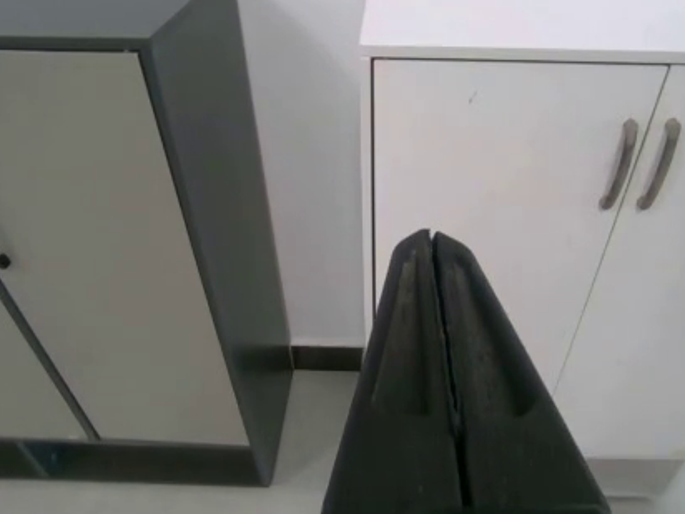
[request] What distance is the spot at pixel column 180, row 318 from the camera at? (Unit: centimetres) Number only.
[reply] 55.0
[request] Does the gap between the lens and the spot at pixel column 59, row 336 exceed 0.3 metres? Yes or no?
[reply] Yes
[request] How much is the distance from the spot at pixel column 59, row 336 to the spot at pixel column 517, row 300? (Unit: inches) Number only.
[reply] 18.6
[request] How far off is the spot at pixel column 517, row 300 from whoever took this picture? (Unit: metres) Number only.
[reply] 0.487
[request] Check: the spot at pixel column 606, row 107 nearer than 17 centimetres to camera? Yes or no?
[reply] No
